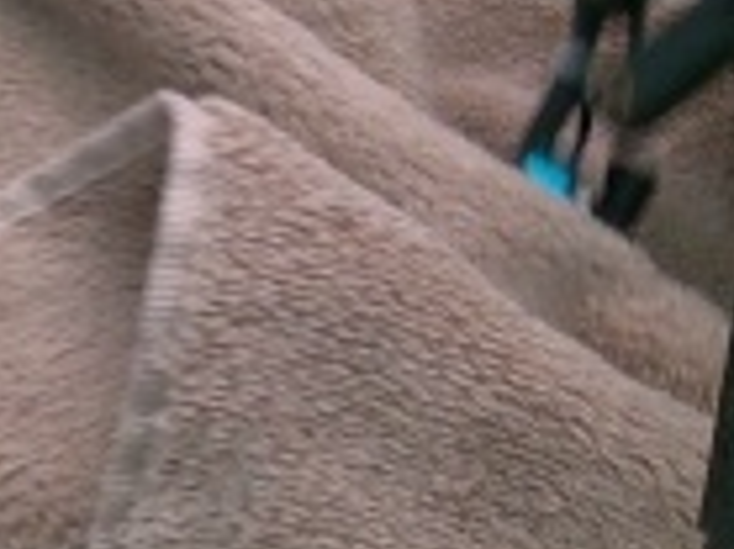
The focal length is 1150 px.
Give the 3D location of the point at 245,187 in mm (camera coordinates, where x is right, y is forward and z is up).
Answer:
(-19, 180, 14)

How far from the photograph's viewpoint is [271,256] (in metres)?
0.18

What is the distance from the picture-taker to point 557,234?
22.0 centimetres

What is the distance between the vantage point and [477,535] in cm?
17.7

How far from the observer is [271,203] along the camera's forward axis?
0.18m

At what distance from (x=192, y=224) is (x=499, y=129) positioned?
122mm

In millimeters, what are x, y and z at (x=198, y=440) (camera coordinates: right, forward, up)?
(-25, 166, -24)

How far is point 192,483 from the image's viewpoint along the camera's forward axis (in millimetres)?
165

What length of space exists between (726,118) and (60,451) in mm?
176

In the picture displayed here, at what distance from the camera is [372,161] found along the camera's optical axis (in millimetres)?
208

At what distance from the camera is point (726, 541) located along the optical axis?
0.10 meters

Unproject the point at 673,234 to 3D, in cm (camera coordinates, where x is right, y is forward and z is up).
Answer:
(6.5, 27.0, 0.9)

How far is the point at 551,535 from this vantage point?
0.18 m

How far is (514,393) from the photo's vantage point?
0.598ft
